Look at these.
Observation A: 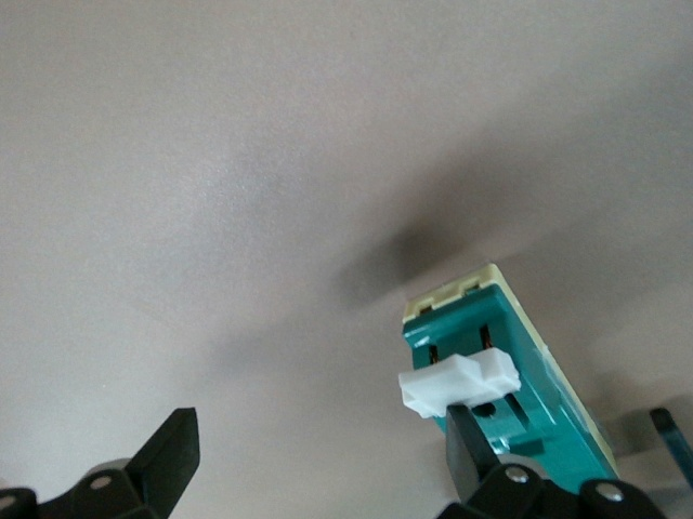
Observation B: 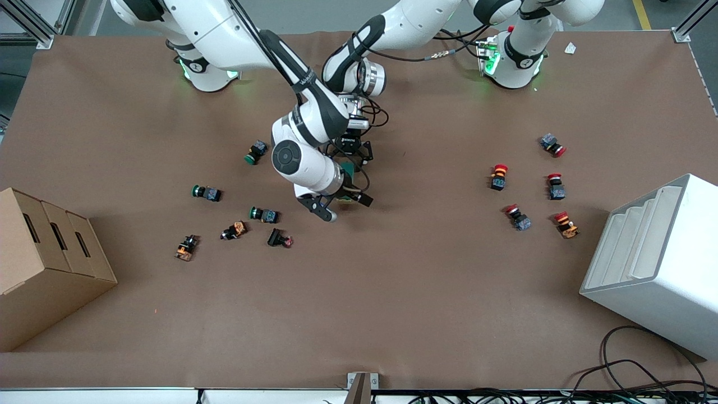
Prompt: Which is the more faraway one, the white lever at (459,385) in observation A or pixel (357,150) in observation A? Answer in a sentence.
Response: Checking the white lever at (459,385) in observation A against pixel (357,150) in observation A, the farther from the camera turns out to be pixel (357,150) in observation A.

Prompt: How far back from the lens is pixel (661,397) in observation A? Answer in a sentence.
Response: The camera sees pixel (661,397) in observation A at a depth of 186 mm.

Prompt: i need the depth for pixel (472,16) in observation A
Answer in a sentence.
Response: The z-distance from the camera to pixel (472,16) in observation A is 139 mm.

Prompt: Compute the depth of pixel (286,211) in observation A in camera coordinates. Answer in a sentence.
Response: The distance between the lens and pixel (286,211) in observation A is 187 mm.

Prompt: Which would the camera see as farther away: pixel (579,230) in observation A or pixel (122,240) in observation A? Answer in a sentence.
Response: Of pixel (579,230) in observation A and pixel (122,240) in observation A, the more distant from the viewpoint is pixel (122,240) in observation A.

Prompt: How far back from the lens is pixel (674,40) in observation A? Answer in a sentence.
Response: The camera depth at pixel (674,40) in observation A is 130 mm.

